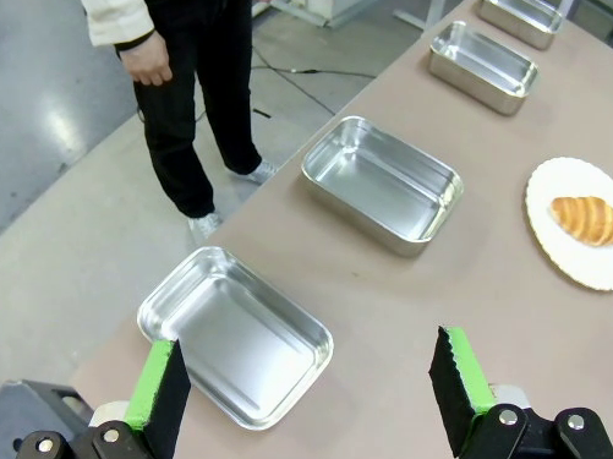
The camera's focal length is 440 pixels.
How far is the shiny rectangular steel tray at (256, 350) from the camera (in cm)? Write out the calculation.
Physical size ~ 18.7 cm
Edge pixels: (170, 275), (303, 395)
Size in pixels = sqrt((303 - 170)**2 + (395 - 275)**2) = 179 px
Depth = focal length * physical size / size in pixels = 440 * 18.7 / 179 = 46.0 cm
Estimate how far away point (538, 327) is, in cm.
47.9
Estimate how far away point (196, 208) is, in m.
1.50
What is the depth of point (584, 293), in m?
0.50
